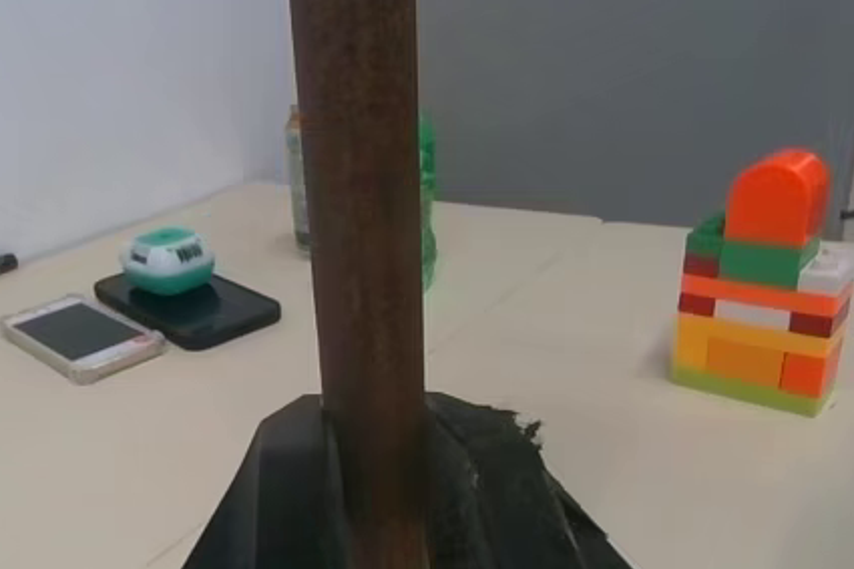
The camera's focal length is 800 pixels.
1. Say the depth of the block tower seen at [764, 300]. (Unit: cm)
The camera is 34.8 cm from the block tower seen at [764, 300].
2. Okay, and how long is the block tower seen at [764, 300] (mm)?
Roughly 112 mm.
